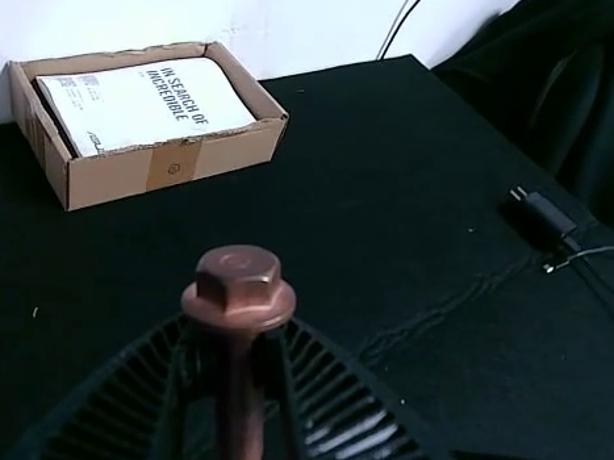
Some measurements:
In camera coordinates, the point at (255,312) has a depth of 11.2 cm.
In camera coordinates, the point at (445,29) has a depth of 66.5 cm.
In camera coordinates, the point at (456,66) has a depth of 70.1 cm.
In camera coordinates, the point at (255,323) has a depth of 11.1 cm.
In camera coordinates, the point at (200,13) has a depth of 45.6 cm.
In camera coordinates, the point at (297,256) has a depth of 42.7 cm.
